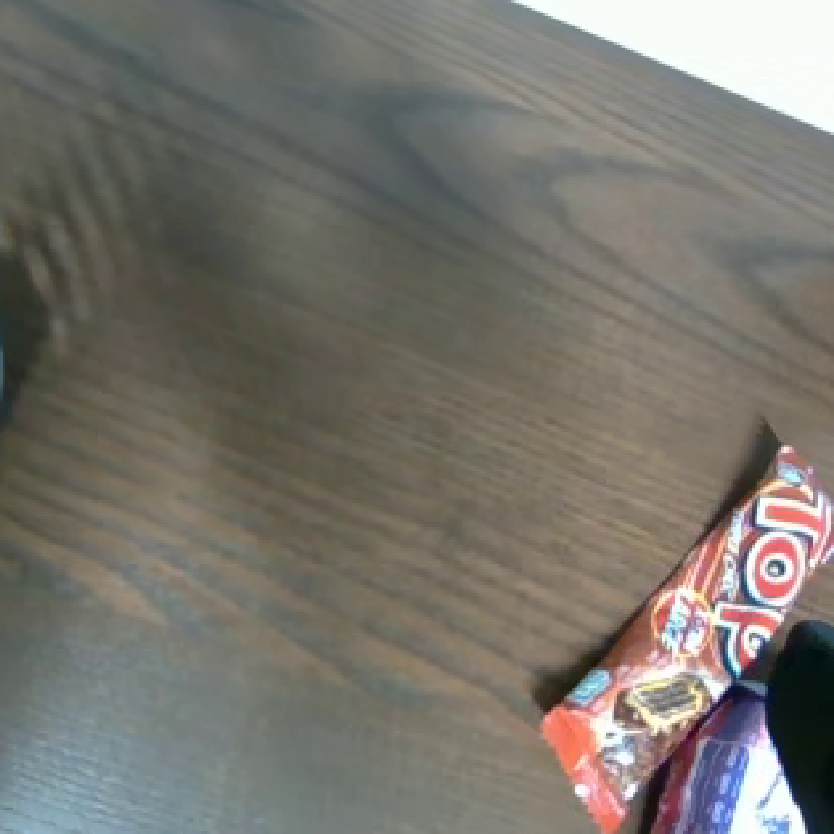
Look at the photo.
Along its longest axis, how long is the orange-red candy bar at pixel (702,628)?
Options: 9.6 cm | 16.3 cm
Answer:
16.3 cm
